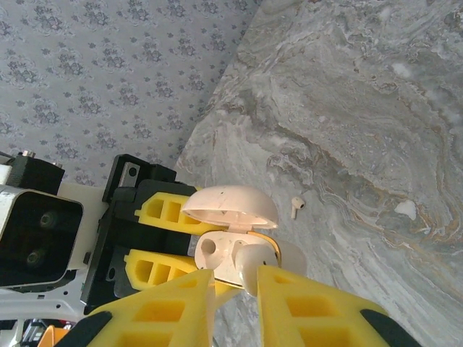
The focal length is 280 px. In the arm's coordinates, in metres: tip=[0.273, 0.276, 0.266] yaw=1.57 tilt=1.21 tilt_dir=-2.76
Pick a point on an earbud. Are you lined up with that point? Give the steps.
Earbud: at (251, 256)
Where the gripper would land, going straight down: (442, 330)
Gap right in the image ≈ -0.006 m
Gap up in the image ≈ 0.013 m
Image right, in the arm's axes = (cos(yaw), sin(yaw)) = (cos(1.57), sin(1.57)) = (0.001, 1.000)
Image up, in the arm's axes = (-sin(yaw), cos(yaw)) = (-1.000, 0.001)
Move = gap right * image right + gap up * image up = -0.006 * (0.001, 1.000) + 0.013 * (-1.000, 0.001) = (-0.013, -0.006) m
Target = tip + move = (0.273, 0.276) + (-0.013, -0.006) = (0.260, 0.270) m
Length of the move = sqrt((-0.013)^2 + (-0.006)^2) = 0.014 m
Lined up (within 0.02 m)? 0.014 < 0.02, so yes
